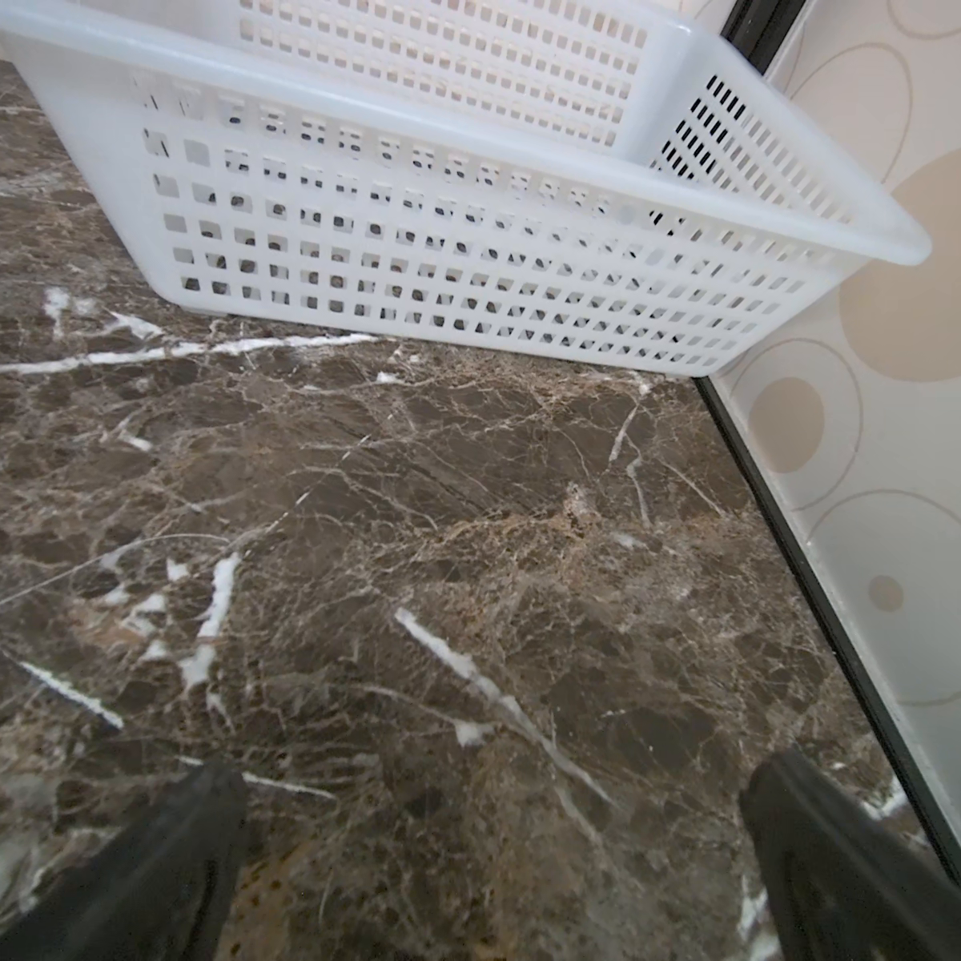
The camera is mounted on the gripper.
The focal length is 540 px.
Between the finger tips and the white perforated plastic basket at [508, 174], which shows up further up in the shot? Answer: the white perforated plastic basket at [508, 174]
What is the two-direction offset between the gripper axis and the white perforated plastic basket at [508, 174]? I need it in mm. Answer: 2 mm to the right and 92 mm up
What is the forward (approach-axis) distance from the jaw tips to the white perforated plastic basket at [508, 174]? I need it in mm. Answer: ~127 mm
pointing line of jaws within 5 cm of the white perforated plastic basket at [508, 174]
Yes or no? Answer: no
